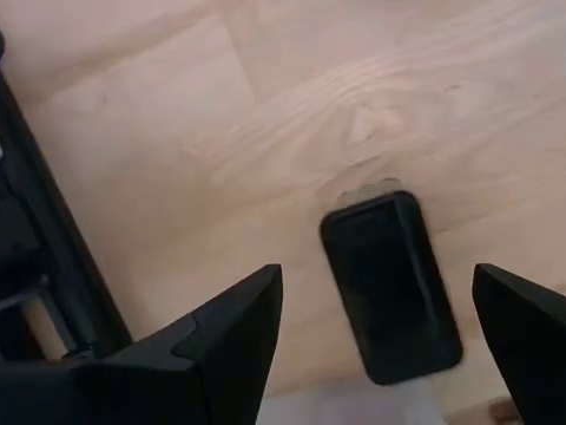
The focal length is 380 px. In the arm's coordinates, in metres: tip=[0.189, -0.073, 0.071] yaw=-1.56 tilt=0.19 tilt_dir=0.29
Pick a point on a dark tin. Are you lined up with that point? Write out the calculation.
Dark tin: at (387, 287)
Going straight down, the gripper lands at: (375, 278)
Offset right in the image ≈ 0.004 m
Offset up in the image ≈ -0.003 m
Image right, in the arm's axes = (cos(yaw), sin(yaw)) = (cos(-1.56), sin(-1.56)) = (0.011, -1.000)
Image up, in the arm's axes = (-sin(yaw), cos(yaw)) = (1.000, 0.011)
Move = offset right · image right + offset up · image up = 0.004 · (0.011, -1.000) + (-0.003) · (1.000, 0.011) = (-0.003, -0.004) m
Target = tip + move = (0.189, -0.073) + (-0.003, -0.004) = (0.186, -0.077) m
Length of the move = √((-0.003)² + (-0.004)²) = 0.005 m
Lined up (within 0.02 m)? 0.005 < 0.02, so yes
